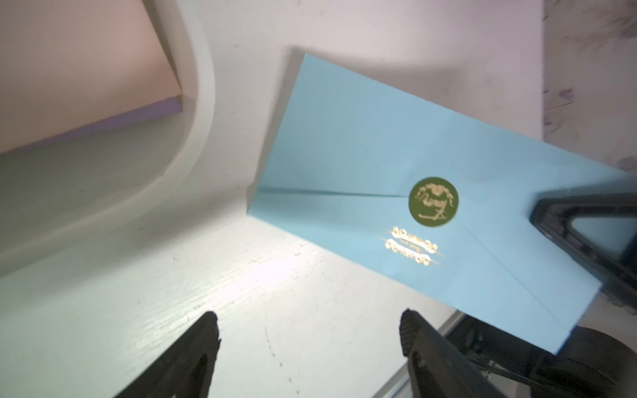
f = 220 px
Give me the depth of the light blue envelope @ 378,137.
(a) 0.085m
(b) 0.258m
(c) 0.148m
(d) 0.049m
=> c
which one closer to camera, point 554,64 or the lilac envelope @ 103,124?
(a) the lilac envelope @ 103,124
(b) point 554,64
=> a
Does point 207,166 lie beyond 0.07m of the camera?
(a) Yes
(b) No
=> a
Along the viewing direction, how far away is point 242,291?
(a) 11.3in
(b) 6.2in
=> b
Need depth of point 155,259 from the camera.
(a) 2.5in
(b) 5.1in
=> b
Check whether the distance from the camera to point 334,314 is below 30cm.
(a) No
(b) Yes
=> b
